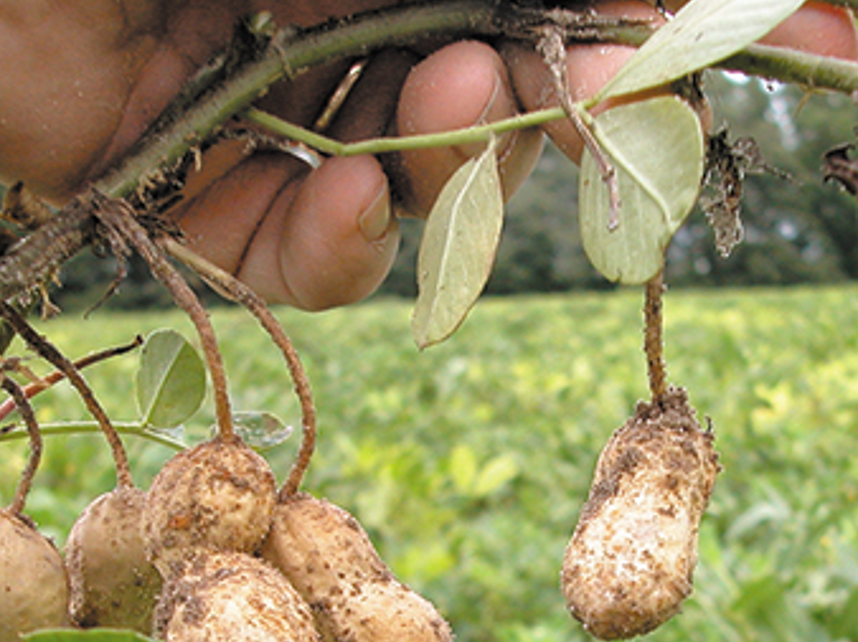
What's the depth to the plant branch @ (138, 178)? Its depth is about 27.3 cm.
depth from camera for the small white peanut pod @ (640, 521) The depth is 24.5 cm.
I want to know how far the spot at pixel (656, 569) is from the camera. 23.8 cm or so.
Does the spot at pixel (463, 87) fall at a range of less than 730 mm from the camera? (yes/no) Yes
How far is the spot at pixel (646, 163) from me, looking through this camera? It's about 24.2 cm away.
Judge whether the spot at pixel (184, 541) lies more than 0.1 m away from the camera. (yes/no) Yes
